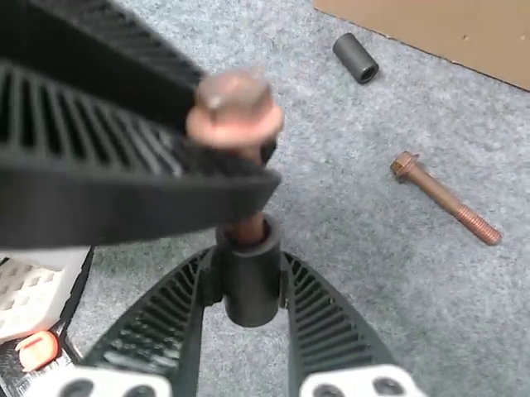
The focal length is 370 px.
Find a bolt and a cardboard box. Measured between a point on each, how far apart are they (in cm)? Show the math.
Bolt: pixel (406, 169), depth ≈ 22.8 cm
Cardboard box: pixel (483, 35), depth ≈ 24.4 cm
Offset across the image ≈ 10.5 cm
Depth offset = 24.4 − 22.8 = 1.6 cm
Distance = √(offset across the image² + depth offset²) = √(10.5² + 1.6²) = 10.6 cm
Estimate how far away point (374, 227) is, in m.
0.231
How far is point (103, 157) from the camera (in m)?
0.061
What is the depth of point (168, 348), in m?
0.085
